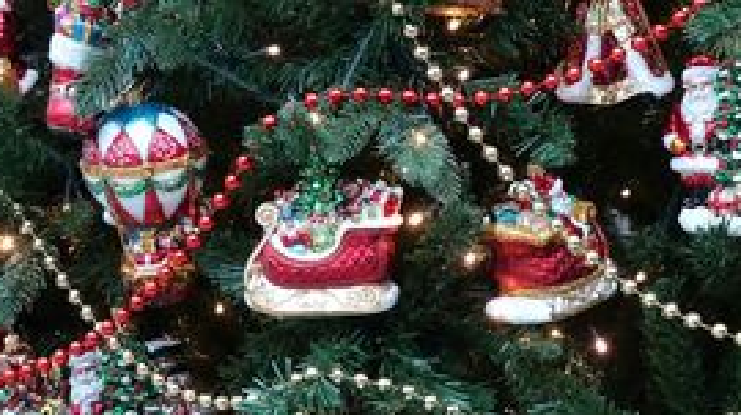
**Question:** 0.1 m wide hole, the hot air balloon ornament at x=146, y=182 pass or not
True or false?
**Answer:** true

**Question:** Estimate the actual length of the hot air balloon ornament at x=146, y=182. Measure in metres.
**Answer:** 0.12

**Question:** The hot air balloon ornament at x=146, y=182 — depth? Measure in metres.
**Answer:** 1.50

